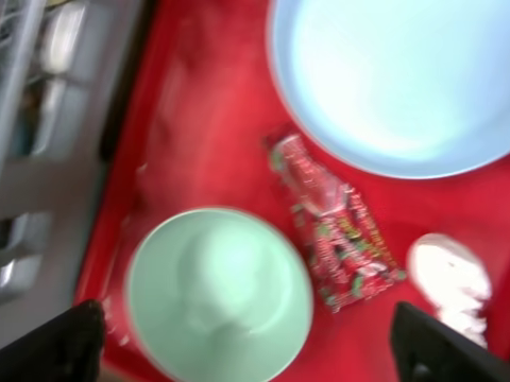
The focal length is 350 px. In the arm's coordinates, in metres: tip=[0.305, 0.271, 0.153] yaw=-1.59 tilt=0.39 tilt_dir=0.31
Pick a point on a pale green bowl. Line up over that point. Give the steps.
Pale green bowl: at (220, 301)
Going straight down, the gripper lands at: (276, 225)
Gap right in the image ≈ -0.042 m
Gap up in the image ≈ -0.061 m
Image right, in the arm's axes = (cos(yaw), sin(yaw)) = (cos(-1.59), sin(-1.59)) = (-0.019, -1.000)
Image up, in the arm's axes = (-sin(yaw), cos(yaw)) = (1.000, -0.019)
Move = gap right × image right + gap up × image up = -0.042 × (-0.019, -1.000) + (-0.061) × (1.000, -0.019) = (-0.060, 0.043) m
New position = tip + move = (0.305, 0.271) + (-0.060, 0.043) = (0.245, 0.314) m
Distance to move = √((-0.060)² + 0.043²) = 0.074 m
Lined up already (within 0.02 m)? 0.074 ≥ 0.02, so no
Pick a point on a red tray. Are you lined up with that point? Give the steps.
Red tray: at (205, 110)
Going straight down, the gripper lands at: (276, 225)
Gap right in the image ≈ -0.055 m
Gap up in the image ≈ 0.084 m
Image right, in the arm's axes = (cos(yaw), sin(yaw)) = (cos(-1.59), sin(-1.59)) = (-0.019, -1.000)
Image up, in the arm's axes = (-sin(yaw), cos(yaw)) = (1.000, -0.019)
Move = gap right × image right + gap up × image up = -0.055 × (-0.019, -1.000) + 0.084 × (1.000, -0.019) = (0.085, 0.053) m
New position = tip + move = (0.305, 0.271) + (0.085, 0.053) = (0.390, 0.324) m
Distance to move = √(0.085² + 0.053²) = 0.100 m
Lined up (within 0.02 m)? 0.100 ≥ 0.02, so no
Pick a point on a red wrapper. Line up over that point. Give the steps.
Red wrapper: at (354, 268)
Going straight down, the gripper lands at: (276, 225)
Gap right in the image ≈ 0.056 m
Gap up in the image ≈ -0.030 m
Image right, in the arm's axes = (cos(yaw), sin(yaw)) = (cos(-1.59), sin(-1.59)) = (-0.019, -1.000)
Image up, in the arm's axes = (-sin(yaw), cos(yaw)) = (1.000, -0.019)
Move = gap right × image right + gap up × image up = 0.056 × (-0.019, -1.000) + (-0.030) × (1.000, -0.019) = (-0.031, -0.055) m
New position = tip + move = (0.305, 0.271) + (-0.031, -0.055) = (0.274, 0.216) m
Distance to move = √((-0.031)² + (-0.055)²) = 0.063 m
Lined up already (within 0.02 m)? 0.063 ≥ 0.02, so no
